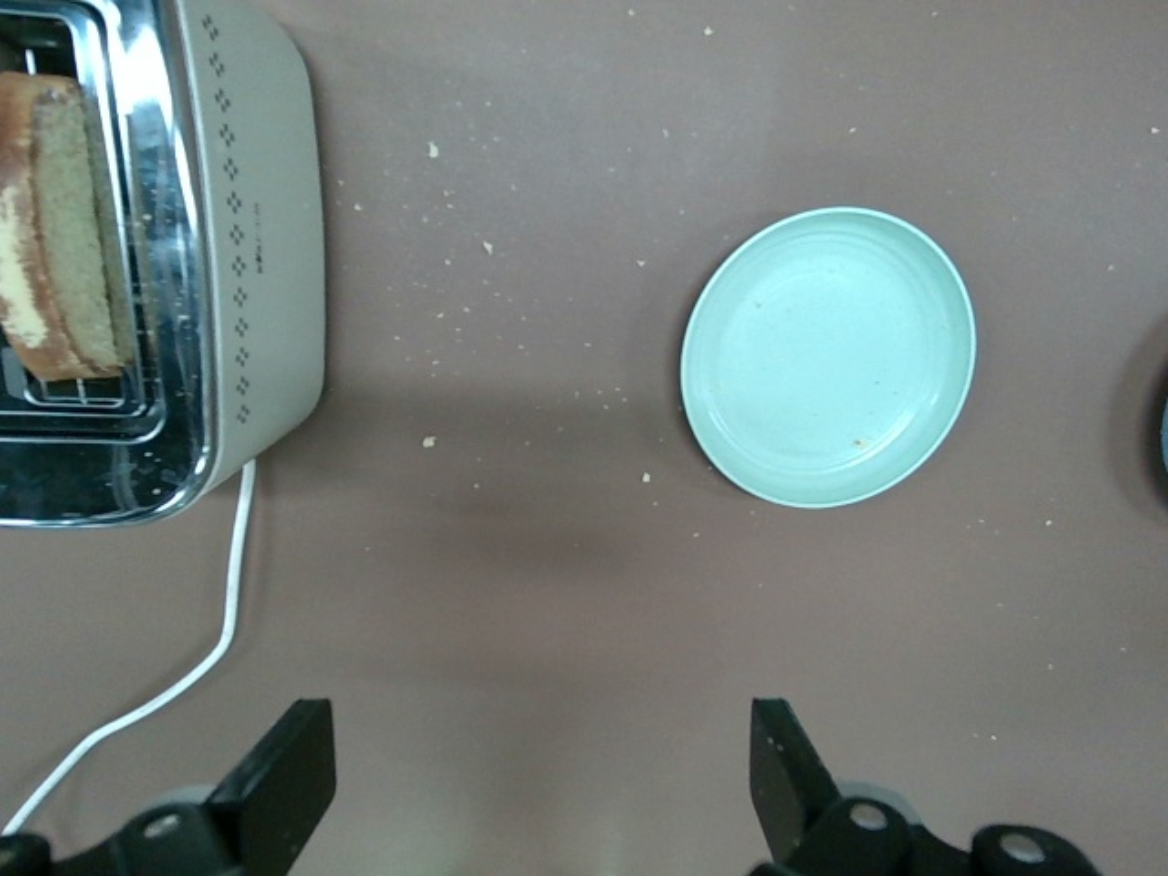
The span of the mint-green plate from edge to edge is 20.0 centimetres.
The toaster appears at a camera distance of 26.1 centimetres.
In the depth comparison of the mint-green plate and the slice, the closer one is the slice.
